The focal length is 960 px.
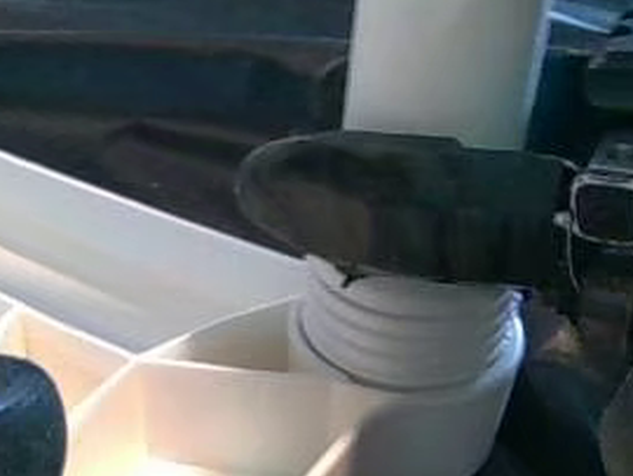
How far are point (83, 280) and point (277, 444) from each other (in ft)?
0.27

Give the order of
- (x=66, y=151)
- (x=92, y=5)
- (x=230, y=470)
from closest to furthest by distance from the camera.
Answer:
(x=230, y=470)
(x=66, y=151)
(x=92, y=5)

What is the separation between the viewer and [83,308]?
23.9cm

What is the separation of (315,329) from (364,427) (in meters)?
0.02

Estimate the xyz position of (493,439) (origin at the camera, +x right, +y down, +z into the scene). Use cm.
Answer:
(3.8, 4.4, 20.6)

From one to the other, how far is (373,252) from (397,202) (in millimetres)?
11

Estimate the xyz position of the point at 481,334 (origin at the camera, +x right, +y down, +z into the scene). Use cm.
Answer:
(3.1, 1.8, 18.1)

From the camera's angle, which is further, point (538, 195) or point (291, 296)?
point (291, 296)

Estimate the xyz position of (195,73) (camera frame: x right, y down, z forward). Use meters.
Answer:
(-0.047, -0.063, 0.369)

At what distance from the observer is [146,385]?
0.18 meters

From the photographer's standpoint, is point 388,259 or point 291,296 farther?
point 291,296

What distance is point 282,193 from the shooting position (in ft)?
0.54

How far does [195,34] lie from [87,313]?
19.7 centimetres

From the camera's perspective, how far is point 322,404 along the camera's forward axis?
183 millimetres

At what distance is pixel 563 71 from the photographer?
0.547 ft

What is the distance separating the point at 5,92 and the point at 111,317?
0.16 metres

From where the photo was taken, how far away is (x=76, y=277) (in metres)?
0.24

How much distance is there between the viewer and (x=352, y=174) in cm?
15.7

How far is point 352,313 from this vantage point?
0.18 m

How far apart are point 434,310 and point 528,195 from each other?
0.106ft

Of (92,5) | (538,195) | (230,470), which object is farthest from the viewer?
(92,5)

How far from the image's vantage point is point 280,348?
0.658ft

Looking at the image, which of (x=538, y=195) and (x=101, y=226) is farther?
(x=101, y=226)
